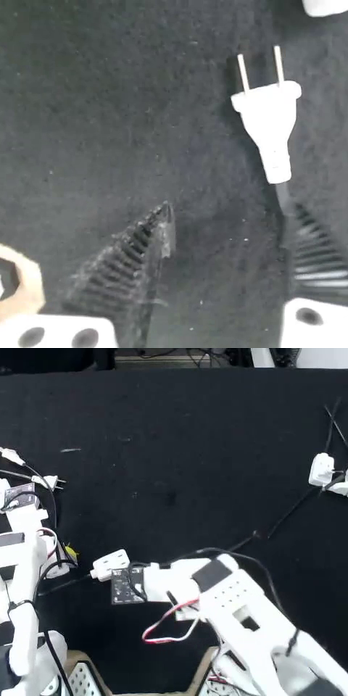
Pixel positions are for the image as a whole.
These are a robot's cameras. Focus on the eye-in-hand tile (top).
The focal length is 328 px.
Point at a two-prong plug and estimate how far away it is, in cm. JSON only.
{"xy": [268, 119], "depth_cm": 12.4}
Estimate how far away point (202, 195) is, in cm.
14.2
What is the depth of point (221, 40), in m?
0.120
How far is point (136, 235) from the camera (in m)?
0.106
